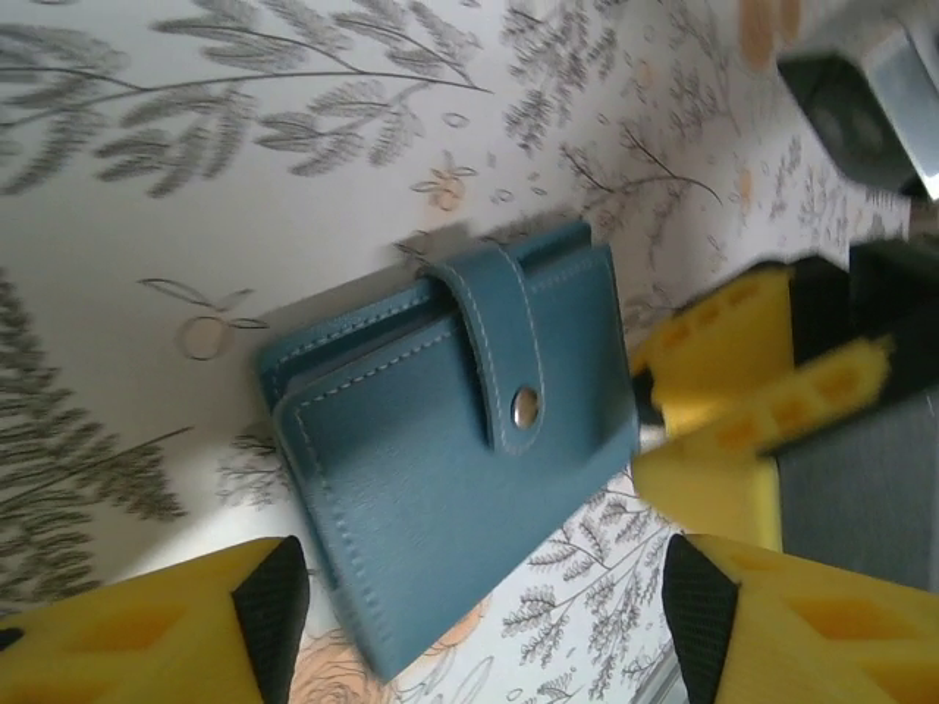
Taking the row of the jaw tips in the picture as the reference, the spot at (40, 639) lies below it.
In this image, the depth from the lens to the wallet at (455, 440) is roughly 5.0in.
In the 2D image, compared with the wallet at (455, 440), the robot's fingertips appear lower.
